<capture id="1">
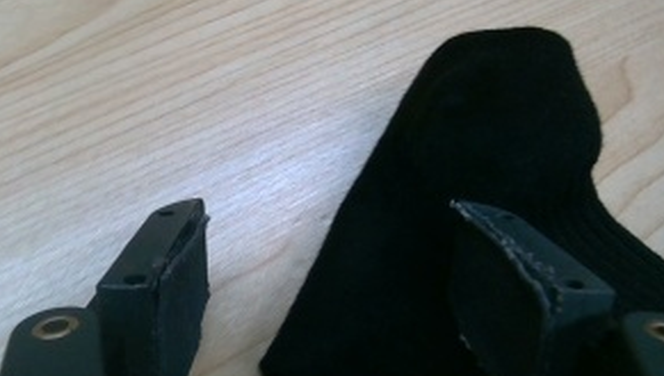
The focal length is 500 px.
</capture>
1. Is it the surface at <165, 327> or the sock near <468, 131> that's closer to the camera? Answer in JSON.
{"estimate": "surface at <165, 327>"}
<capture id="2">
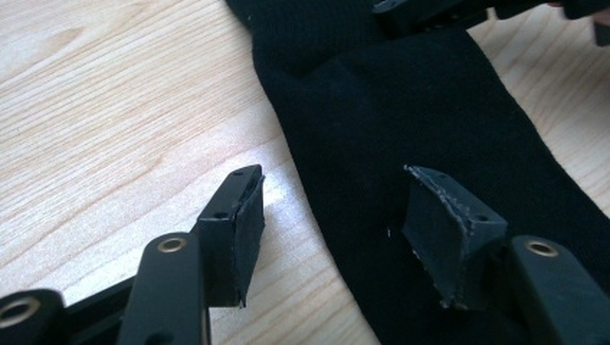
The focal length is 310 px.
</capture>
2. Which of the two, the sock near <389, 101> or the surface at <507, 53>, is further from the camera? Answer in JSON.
{"estimate": "surface at <507, 53>"}
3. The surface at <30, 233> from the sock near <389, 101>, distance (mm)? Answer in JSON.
{"estimate_mm": 131}
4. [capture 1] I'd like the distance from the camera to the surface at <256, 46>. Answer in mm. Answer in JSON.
{"estimate_mm": 146}
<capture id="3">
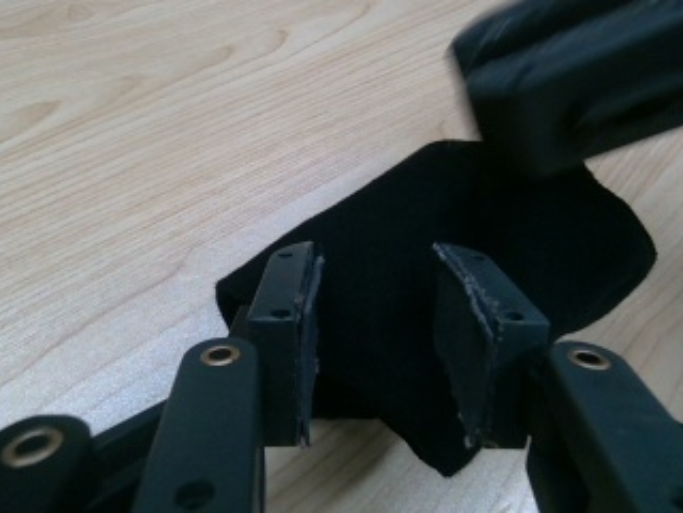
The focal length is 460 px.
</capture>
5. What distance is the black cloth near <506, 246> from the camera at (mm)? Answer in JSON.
{"estimate_mm": 116}
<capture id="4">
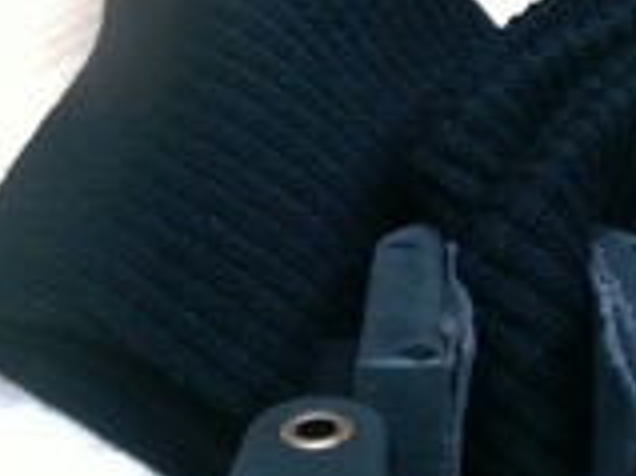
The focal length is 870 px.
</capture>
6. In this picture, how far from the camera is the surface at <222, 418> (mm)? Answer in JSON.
{"estimate_mm": 94}
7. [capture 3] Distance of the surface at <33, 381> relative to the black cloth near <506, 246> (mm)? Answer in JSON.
{"estimate_mm": 127}
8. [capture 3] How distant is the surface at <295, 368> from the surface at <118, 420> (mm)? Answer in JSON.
{"estimate_mm": 70}
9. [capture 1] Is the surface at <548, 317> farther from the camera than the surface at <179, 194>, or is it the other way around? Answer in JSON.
{"estimate": "surface at <179, 194>"}
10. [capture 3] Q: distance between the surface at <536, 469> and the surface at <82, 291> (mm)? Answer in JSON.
{"estimate_mm": 128}
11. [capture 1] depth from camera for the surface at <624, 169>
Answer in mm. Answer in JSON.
{"estimate_mm": 157}
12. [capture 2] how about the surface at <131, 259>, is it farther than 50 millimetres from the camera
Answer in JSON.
{"estimate": true}
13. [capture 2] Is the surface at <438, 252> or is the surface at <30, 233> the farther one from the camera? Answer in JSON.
{"estimate": "surface at <30, 233>"}
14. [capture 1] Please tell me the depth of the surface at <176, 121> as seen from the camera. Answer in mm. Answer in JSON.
{"estimate_mm": 128}
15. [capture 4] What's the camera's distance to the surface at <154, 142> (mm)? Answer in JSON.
{"estimate_mm": 101}
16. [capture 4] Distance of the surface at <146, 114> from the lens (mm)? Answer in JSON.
{"estimate_mm": 102}
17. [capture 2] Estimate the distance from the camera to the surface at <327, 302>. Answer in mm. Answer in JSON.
{"estimate_mm": 97}
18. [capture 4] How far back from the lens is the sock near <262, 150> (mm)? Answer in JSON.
{"estimate_mm": 98}
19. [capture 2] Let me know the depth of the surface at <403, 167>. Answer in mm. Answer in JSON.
{"estimate_mm": 99}
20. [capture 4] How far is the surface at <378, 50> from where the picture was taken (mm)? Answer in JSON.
{"estimate_mm": 107}
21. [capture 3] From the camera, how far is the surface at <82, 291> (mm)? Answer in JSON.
{"estimate_mm": 136}
